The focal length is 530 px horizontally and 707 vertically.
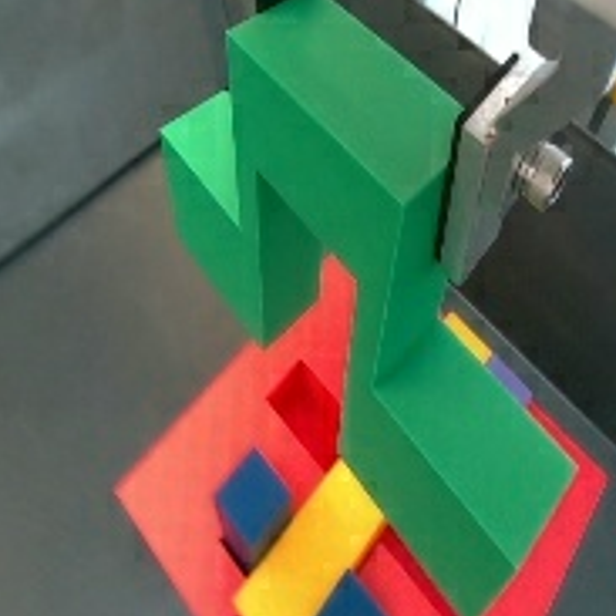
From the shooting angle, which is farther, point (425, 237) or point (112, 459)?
point (112, 459)

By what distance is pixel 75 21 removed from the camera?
486mm

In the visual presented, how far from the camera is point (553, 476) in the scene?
144 mm

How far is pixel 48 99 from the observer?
478 millimetres

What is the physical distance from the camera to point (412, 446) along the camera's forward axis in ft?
0.498

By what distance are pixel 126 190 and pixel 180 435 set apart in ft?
0.756

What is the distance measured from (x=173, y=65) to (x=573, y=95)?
50.1cm

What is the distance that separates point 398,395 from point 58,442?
0.333 meters

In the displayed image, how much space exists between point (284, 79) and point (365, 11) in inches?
13.84

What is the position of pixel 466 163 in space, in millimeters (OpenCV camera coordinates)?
(34, -23, 109)

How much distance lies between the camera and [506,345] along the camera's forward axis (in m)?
0.452

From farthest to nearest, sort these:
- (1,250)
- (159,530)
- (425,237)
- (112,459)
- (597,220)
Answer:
(1,250), (112,459), (597,220), (159,530), (425,237)

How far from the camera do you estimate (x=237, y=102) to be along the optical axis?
150mm

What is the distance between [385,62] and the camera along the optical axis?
134 mm

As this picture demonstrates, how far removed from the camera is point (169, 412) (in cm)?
41.9

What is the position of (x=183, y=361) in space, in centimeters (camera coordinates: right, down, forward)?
(-10.1, 3.2, 43.7)

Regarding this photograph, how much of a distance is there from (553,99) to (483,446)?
8.0 cm

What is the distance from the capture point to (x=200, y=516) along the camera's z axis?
0.335 m

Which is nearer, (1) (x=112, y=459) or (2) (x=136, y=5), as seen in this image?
(1) (x=112, y=459)

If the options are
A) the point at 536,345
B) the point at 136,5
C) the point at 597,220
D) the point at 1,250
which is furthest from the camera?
the point at 136,5

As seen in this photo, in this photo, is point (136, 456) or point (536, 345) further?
point (536, 345)

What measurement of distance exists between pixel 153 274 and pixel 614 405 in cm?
39.3

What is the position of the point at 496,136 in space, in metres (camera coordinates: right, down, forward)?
(0.038, -0.026, 0.103)
